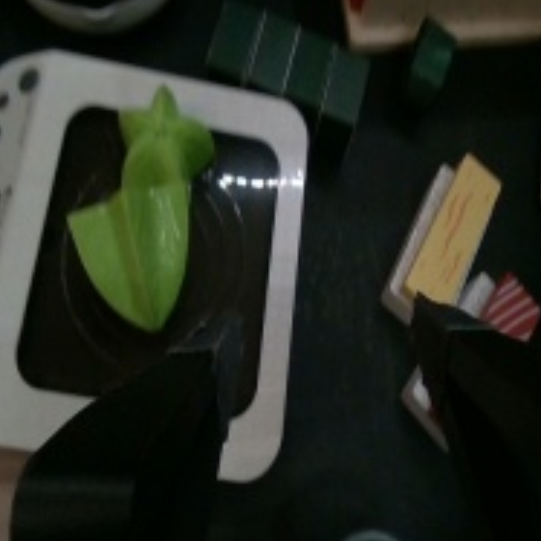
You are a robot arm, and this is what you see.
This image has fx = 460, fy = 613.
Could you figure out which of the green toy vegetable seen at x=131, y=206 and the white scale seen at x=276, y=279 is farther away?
the white scale
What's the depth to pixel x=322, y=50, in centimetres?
about 25.4 cm
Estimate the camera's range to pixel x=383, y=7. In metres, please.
about 0.277 m
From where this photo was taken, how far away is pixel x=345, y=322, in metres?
about 0.257 m
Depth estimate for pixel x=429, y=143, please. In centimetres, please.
about 28.6 cm
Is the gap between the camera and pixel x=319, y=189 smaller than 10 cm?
no
